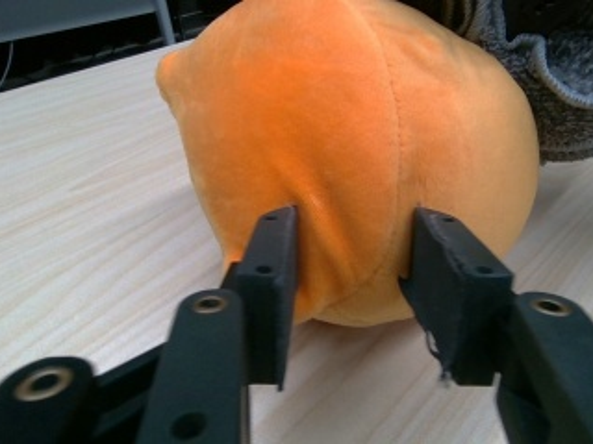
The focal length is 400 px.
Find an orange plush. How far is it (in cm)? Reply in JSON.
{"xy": [354, 119], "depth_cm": 11.0}
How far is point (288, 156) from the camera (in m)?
0.10
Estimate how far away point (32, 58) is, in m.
1.69
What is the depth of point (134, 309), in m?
0.17
